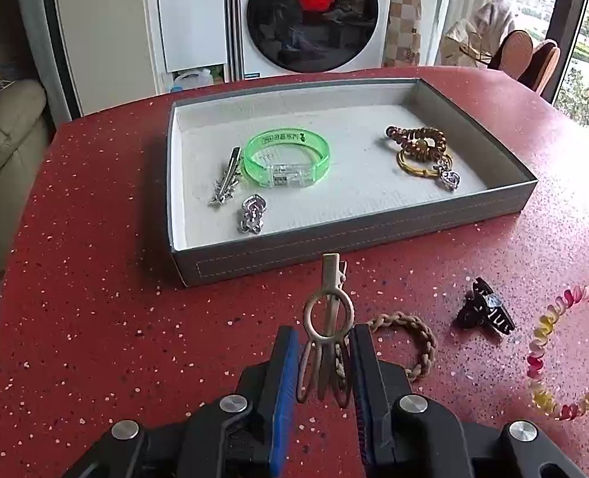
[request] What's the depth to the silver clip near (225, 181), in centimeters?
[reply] Its depth is about 28.0 centimeters.
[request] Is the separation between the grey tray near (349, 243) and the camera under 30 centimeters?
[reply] yes
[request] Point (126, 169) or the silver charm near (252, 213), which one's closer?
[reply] Pretty sure it's the silver charm near (252, 213).
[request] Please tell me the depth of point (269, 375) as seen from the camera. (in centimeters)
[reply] About 9.1 centimeters from the camera.
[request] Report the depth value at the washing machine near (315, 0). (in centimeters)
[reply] The washing machine near (315, 0) sits about 107.2 centimeters away.
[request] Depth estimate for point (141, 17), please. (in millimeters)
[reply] 762 millimeters from the camera.
